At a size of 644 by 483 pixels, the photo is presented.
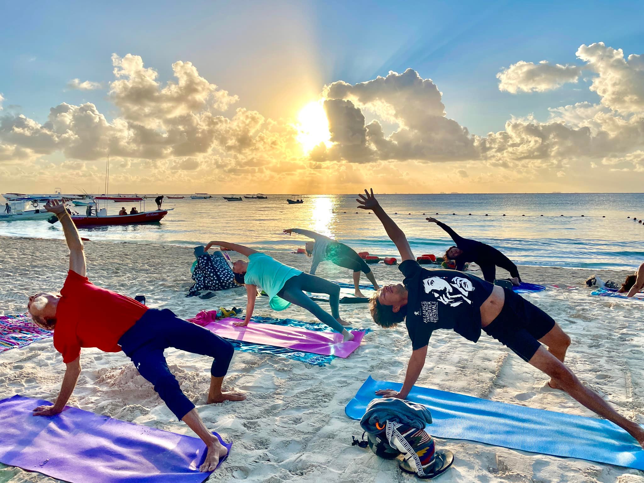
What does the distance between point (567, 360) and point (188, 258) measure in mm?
12124

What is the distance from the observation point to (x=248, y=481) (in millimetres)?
2818

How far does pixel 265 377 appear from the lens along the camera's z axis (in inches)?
180

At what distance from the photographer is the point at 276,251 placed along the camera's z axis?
19750mm

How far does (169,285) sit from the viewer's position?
30.6 feet

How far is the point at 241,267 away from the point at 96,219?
30.2m

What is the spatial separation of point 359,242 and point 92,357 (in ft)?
68.8

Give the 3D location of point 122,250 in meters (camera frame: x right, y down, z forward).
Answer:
(-7.93, 0.36, 16.06)

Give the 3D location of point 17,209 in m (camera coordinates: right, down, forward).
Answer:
(-29.98, -3.11, 39.81)

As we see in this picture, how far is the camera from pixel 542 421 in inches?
140

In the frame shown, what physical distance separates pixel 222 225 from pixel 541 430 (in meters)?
36.7

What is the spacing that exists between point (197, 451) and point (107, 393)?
5.16 ft

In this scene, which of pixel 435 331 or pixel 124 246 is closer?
pixel 435 331

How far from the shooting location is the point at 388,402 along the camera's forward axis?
306 cm

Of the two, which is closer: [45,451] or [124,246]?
[45,451]

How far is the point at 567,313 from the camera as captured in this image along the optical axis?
24.1ft

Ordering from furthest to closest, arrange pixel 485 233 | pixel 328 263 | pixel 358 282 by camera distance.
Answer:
pixel 485 233 → pixel 328 263 → pixel 358 282

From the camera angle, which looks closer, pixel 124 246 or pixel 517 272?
pixel 517 272

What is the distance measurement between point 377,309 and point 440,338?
282 cm

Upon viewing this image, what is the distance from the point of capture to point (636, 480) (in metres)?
2.79

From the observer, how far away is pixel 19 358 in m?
4.89

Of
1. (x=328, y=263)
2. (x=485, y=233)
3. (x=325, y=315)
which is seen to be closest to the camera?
(x=325, y=315)

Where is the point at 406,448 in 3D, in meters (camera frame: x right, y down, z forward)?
(0.60, 1.47, 2.88)
